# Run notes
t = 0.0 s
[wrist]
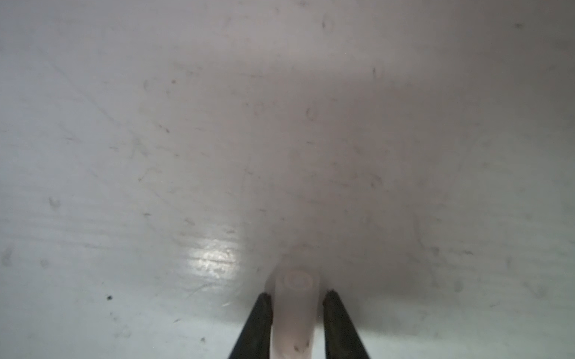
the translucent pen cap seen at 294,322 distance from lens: 99 mm.
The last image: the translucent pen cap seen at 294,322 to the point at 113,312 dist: 70 mm.
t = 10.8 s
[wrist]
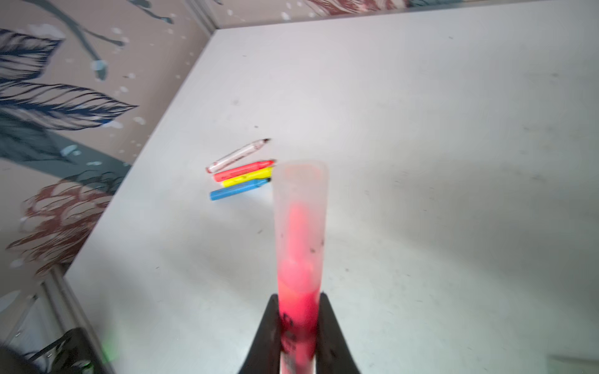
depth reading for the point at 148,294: 363 mm.
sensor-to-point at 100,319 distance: 387 mm.
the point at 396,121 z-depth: 298 mm.
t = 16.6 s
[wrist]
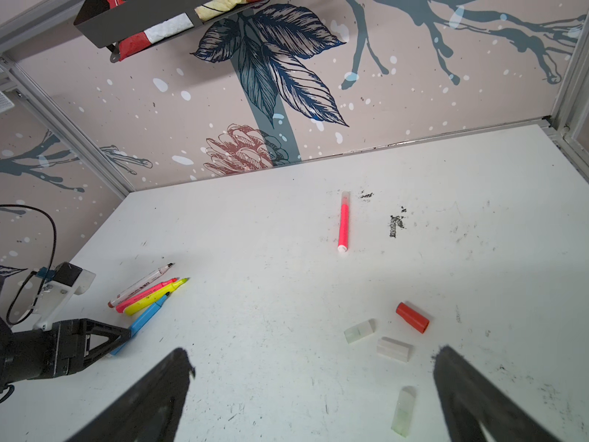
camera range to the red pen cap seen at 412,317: 302 mm.
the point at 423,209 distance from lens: 416 mm.
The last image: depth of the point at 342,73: 520 mm.
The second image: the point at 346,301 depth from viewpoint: 244 mm.
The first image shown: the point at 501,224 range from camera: 86 mm.
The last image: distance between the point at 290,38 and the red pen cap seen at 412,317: 524 mm.
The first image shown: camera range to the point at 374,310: 98 mm.
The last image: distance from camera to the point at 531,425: 57 mm.
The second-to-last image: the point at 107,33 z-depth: 479 mm.
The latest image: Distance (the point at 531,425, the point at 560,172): 500 mm.
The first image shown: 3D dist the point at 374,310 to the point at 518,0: 107 mm.
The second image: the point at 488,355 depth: 186 mm.
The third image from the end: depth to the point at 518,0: 68 mm.
